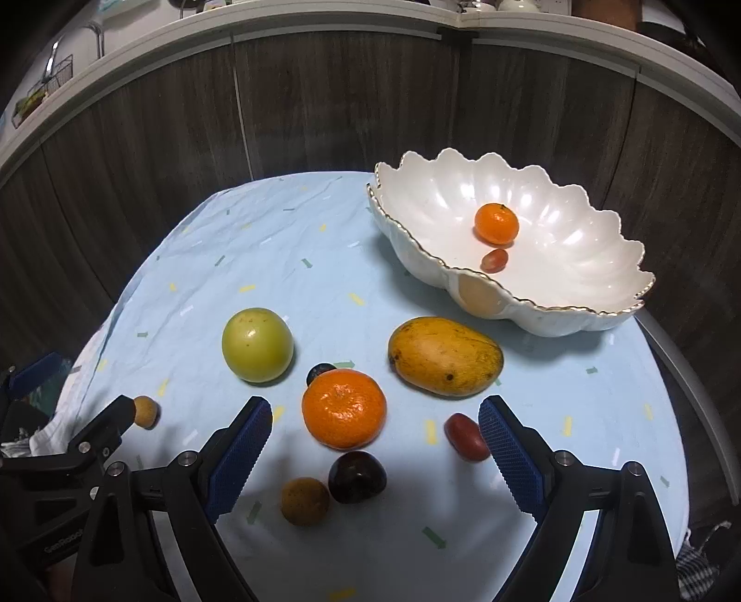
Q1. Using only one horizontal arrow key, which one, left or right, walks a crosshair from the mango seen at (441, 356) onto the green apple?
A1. left

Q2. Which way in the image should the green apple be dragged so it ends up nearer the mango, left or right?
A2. right

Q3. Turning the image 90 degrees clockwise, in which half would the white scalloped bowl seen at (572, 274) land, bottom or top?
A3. bottom

